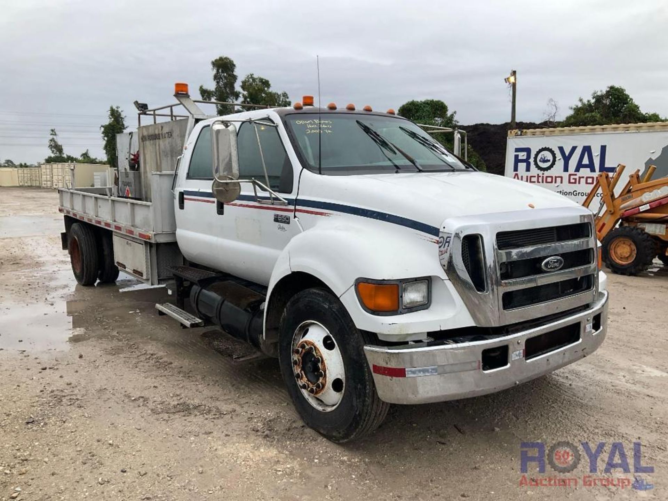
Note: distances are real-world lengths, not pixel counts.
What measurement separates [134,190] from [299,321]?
4.84 metres

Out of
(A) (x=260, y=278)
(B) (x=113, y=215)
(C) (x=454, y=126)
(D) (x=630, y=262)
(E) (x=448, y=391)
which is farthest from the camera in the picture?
(C) (x=454, y=126)

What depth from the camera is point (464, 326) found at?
3084 millimetres

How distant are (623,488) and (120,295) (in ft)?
22.2

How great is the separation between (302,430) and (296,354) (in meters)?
0.55

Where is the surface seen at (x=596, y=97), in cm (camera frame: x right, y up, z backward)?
(1451, 844, -3067)

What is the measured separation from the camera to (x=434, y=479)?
10.6 ft

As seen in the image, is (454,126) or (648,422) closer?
(648,422)

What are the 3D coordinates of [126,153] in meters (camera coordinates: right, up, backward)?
(-2.96, 1.37, -7.91)

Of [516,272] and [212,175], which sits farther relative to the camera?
[212,175]

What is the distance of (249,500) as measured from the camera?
3.03 m

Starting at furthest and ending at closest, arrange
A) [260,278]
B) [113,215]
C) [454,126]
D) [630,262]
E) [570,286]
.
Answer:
1. [454,126]
2. [630,262]
3. [113,215]
4. [260,278]
5. [570,286]

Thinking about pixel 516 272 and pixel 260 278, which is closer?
pixel 516 272

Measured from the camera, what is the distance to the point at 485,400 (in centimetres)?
427

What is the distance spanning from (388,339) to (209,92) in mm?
26930

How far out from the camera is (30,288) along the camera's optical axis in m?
8.42

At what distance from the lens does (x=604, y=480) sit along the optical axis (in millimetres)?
3209

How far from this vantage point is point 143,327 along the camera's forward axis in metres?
6.35

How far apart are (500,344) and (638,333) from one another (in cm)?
383

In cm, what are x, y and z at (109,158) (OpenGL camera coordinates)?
(-1475, 603, -3656)

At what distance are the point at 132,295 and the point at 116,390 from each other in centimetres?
354

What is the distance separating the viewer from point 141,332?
6.20 meters

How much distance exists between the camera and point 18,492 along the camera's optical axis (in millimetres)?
3092
